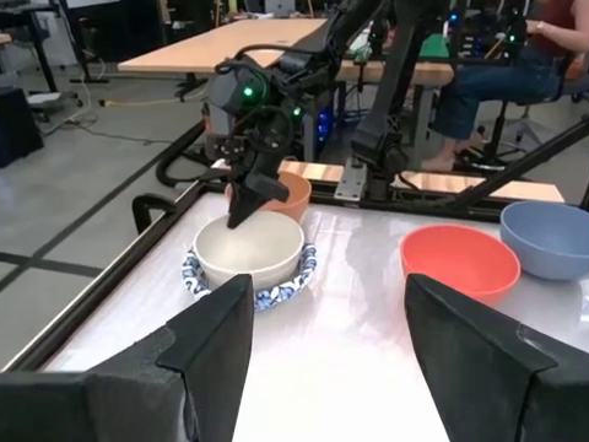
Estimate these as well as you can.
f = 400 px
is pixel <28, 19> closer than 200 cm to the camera no
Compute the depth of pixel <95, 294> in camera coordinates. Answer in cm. 60.3 cm
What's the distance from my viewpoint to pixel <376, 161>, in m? 0.744 m
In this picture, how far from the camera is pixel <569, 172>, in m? 2.854 m
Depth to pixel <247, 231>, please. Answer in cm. 67.1 cm
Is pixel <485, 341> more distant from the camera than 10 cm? no
